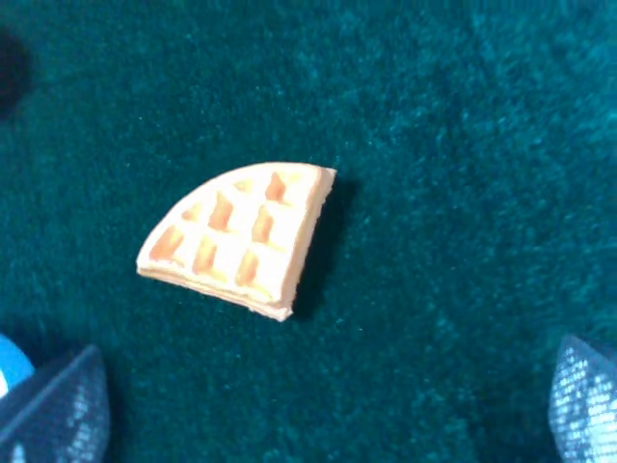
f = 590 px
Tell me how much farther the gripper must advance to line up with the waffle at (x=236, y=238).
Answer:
The waffle at (x=236, y=238): 17.7 cm.
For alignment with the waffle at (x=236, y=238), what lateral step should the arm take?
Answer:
Around 3.5 cm to the left.
